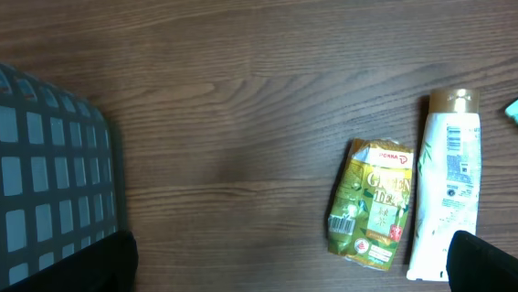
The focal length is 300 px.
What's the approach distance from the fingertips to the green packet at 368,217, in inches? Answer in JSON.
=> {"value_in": 6.8}
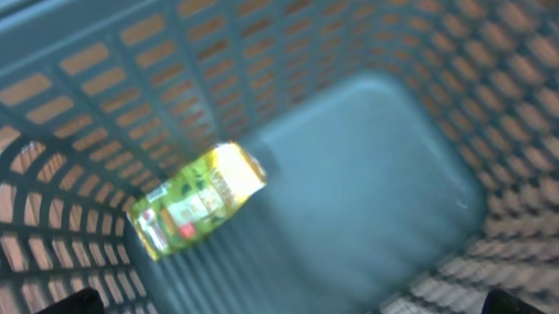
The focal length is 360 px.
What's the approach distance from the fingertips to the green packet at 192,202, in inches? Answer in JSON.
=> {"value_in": 9.4}
